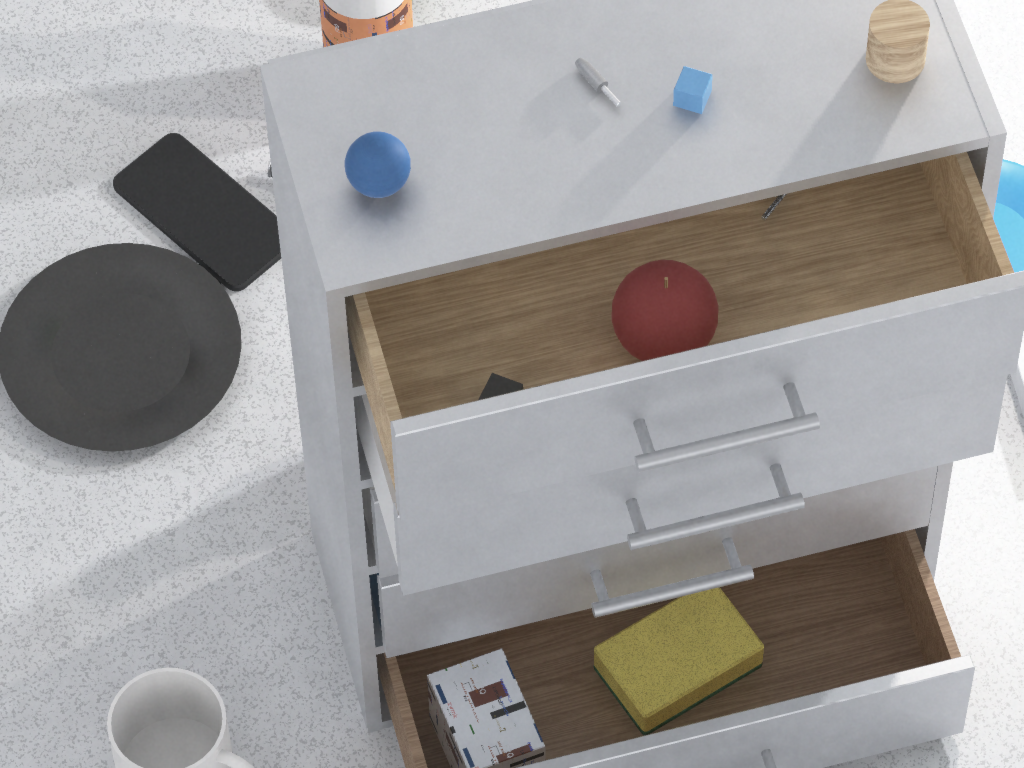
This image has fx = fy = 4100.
I want to know how far the phone at (202, 211) is from the camera. Measure in m. Answer in JSON.
Answer: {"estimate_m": 3.42}
I want to know how far the plug at (595, 79) is from the camera. Measure in m. Answer in JSON.
Answer: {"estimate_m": 2.70}
I want to know how far the cube at (692, 90) is from the camera. Measure in m. Answer in JSON.
Answer: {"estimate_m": 2.68}
I want to know how far the plate at (119, 347) is from the camera. Measure in m. Answer in JSON.
Answer: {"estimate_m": 3.35}
I want to know how far pixel (895, 657) is from the camera. Measure in m. Answer in JSON.
Answer: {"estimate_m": 3.19}
I want to know how far pixel (910, 114) is from the camera. Measure in m. Answer in JSON.
Answer: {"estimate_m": 2.69}
in the picture how much farther away pixel (157, 764) is than pixel (486, 455)
Measure in m. Answer in JSON.
Answer: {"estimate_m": 0.52}
